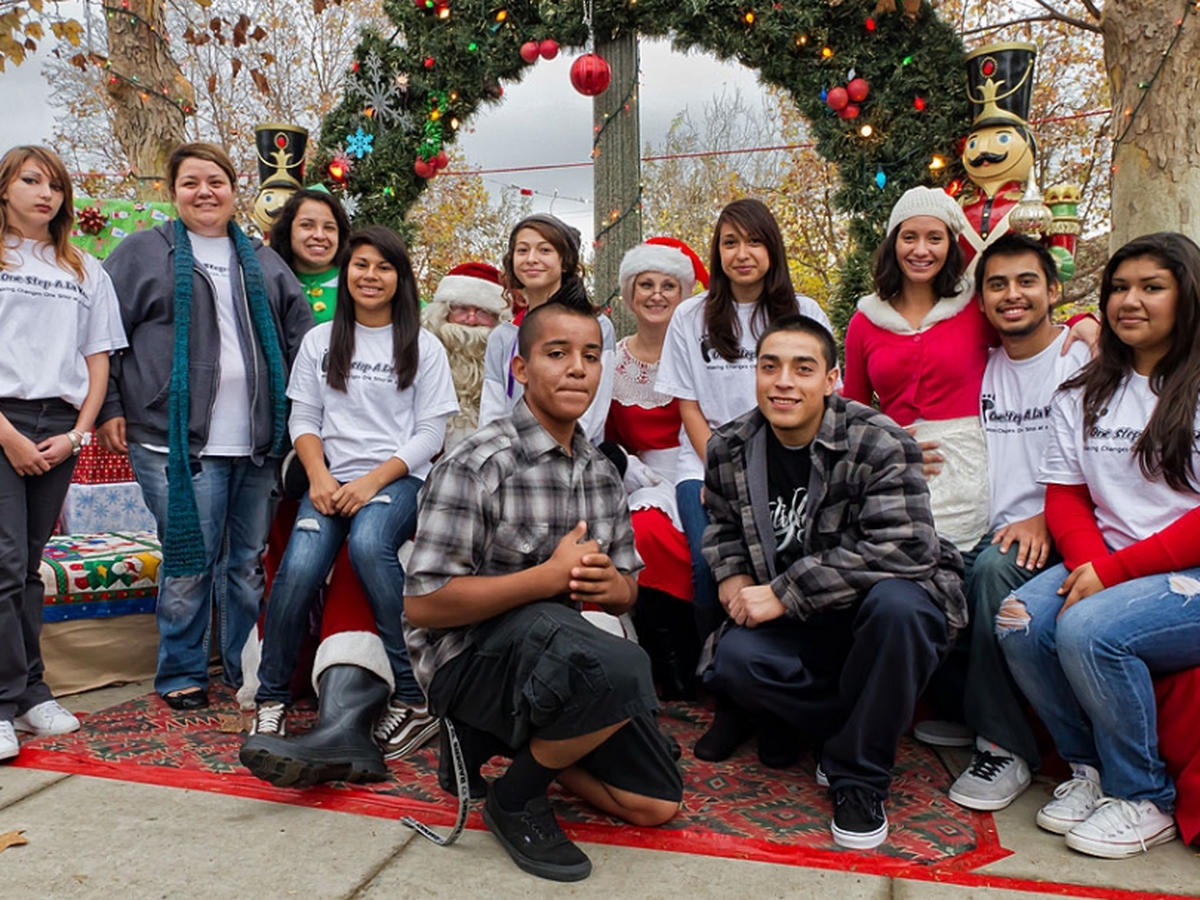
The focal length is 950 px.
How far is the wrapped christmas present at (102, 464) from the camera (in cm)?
524.6
